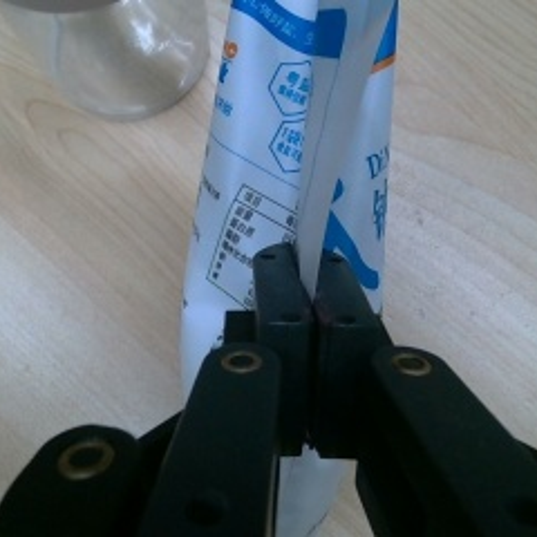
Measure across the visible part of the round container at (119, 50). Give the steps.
Real size: about 7.0 cm
Edges: (41, 60), (206, 60)
Size in the image = 206 - 41 = 165 px
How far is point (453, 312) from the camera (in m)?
0.213
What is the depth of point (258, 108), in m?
0.098
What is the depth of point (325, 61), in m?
0.089
